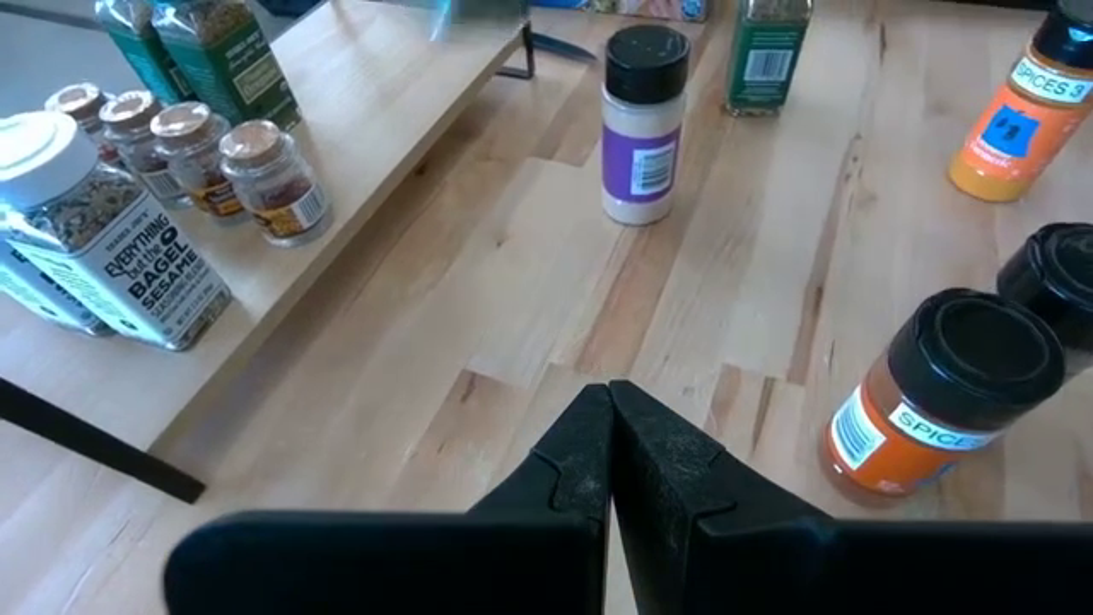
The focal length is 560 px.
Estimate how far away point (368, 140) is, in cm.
36.9
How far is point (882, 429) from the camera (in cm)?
21.2
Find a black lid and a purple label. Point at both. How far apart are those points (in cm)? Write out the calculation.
Black lid: at (646, 48), depth: about 29.0 cm
Purple label: at (639, 159), depth: about 32.4 cm
Gap in the image plane: about 4.9 cm
Depth gap = 32.4 - 29.0 = 3.4 cm
Straight-line distance = sqrt(gap in the image plane^2 + depth gap^2) = sqrt(4.9^2 + 3.4^2) = 6.0 cm
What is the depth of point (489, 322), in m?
0.329
